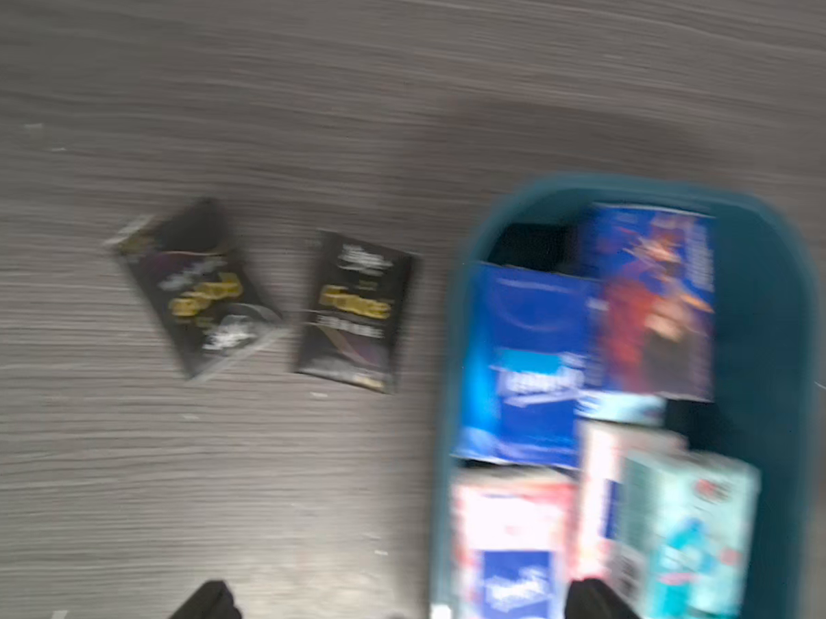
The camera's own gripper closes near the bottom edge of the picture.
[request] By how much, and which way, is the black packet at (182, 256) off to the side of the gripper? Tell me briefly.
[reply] From here, 8.9 centimeters to the left.
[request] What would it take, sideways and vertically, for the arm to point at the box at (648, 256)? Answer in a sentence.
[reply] Jog 10.5 centimeters to the right and 3.5 centimeters up.
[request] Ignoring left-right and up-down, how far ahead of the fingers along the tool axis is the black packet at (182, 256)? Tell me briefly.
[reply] About 12.9 centimeters along the axis.
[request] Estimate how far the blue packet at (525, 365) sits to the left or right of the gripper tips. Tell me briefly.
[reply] Close to 5.3 centimeters to the right.
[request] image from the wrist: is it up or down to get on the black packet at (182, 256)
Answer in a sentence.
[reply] I'd say up.
